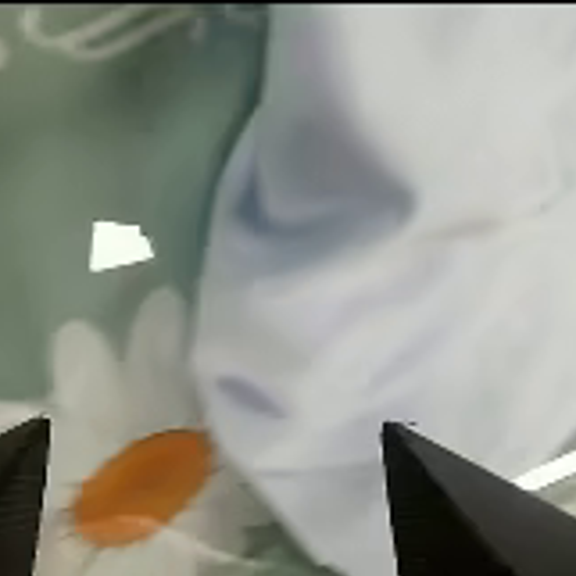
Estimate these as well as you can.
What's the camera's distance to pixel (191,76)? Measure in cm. About 15.9 cm
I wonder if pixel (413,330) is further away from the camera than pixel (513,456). Nope
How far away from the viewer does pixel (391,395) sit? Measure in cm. About 25.8 cm
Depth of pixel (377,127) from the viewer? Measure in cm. About 19.4 cm
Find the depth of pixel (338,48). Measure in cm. About 17.5 cm
